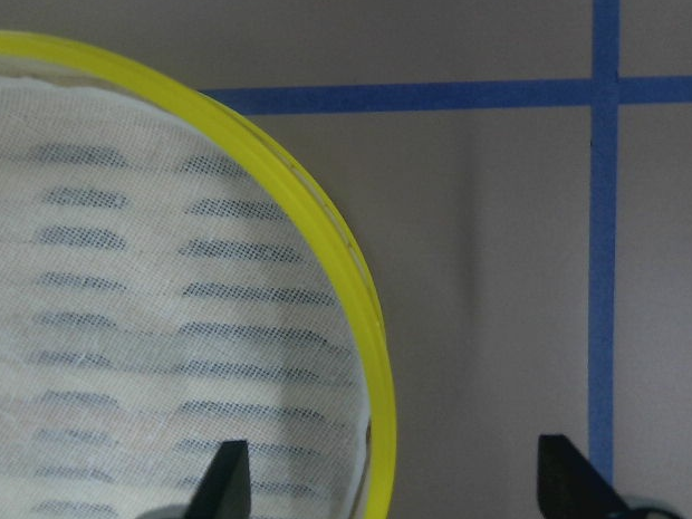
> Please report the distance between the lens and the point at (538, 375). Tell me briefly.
About 19.8 centimetres from the camera.
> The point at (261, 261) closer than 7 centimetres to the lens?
no
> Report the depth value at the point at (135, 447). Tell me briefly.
Roughly 18.3 centimetres.
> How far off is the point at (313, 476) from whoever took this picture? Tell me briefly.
That's 18.4 centimetres.
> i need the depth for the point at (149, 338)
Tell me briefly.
17.8 centimetres.
